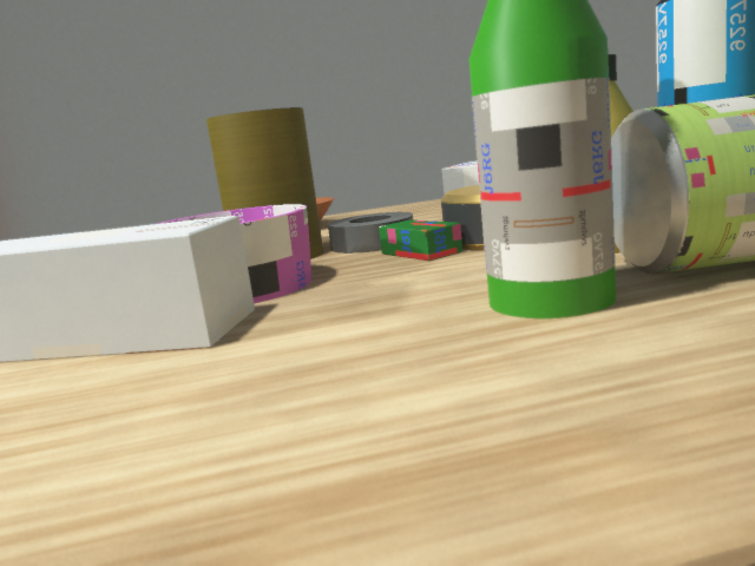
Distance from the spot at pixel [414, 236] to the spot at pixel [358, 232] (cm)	6.1
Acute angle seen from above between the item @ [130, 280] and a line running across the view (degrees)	8
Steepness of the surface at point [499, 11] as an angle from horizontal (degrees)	66
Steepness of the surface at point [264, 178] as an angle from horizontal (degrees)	90
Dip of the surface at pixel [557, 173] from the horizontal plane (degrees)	90
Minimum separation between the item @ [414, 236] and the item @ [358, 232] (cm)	1.0
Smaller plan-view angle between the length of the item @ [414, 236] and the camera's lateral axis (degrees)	55
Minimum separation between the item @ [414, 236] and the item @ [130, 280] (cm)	11.7
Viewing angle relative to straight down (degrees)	77
